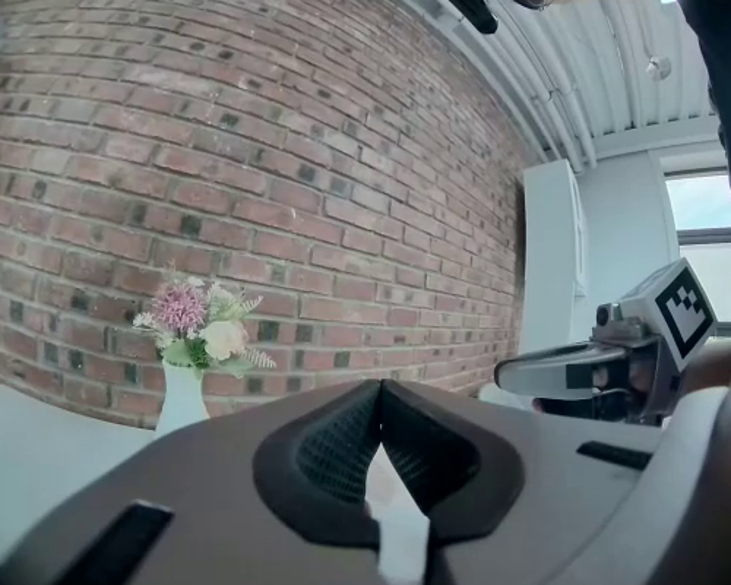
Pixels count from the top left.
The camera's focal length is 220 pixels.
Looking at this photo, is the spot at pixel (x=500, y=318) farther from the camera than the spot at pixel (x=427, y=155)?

Yes

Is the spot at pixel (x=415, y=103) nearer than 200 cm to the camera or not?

Yes

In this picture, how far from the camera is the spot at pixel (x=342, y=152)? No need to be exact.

50 cm

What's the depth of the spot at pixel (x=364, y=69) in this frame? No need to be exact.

51 cm

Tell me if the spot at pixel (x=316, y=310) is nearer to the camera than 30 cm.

No

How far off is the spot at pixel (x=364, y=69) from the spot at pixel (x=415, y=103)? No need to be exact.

23 cm

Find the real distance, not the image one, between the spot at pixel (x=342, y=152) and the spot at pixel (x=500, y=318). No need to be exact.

103 cm

